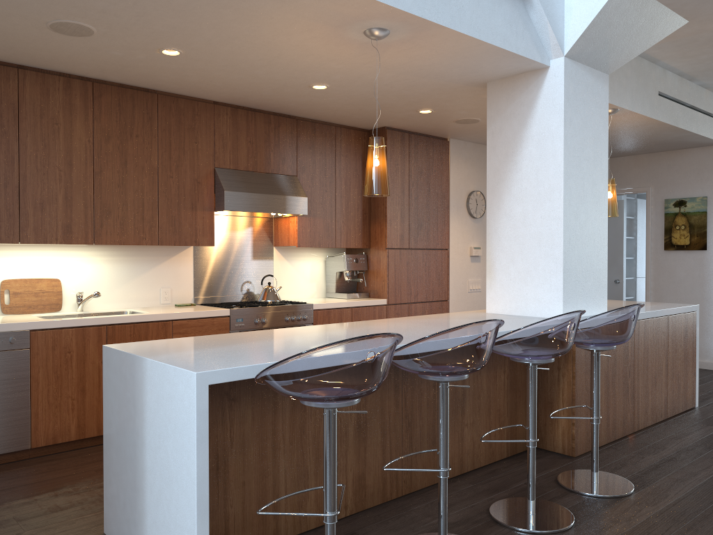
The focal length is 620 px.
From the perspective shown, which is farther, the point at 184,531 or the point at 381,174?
the point at 381,174

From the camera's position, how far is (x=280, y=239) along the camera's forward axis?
222 inches

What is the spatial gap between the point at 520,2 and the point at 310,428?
2.83m

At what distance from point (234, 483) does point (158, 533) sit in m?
0.34

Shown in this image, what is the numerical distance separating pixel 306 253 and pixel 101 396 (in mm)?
2430

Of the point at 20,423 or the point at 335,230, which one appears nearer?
the point at 20,423

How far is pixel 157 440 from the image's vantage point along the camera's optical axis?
7.78 ft

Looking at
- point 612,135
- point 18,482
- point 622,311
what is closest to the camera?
point 622,311

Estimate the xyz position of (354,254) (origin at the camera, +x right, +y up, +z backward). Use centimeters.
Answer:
(-2, 12, -595)

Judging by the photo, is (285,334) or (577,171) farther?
(577,171)

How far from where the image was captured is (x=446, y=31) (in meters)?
3.40

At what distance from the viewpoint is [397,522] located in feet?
9.61

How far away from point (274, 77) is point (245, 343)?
218cm

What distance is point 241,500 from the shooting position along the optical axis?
2.59 m

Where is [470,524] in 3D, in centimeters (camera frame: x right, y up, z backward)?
(54, -121, -290)

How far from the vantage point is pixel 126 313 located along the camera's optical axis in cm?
470

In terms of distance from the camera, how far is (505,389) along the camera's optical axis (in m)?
3.83

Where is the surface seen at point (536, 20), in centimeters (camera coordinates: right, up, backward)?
(112, 154, -386)

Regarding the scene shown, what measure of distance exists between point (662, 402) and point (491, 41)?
3.03 m

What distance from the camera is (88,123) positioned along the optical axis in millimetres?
4255

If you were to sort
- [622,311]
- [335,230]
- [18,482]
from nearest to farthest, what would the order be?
[622,311] → [18,482] → [335,230]

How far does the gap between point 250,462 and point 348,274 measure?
11.3 feet

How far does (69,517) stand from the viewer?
9.79 ft
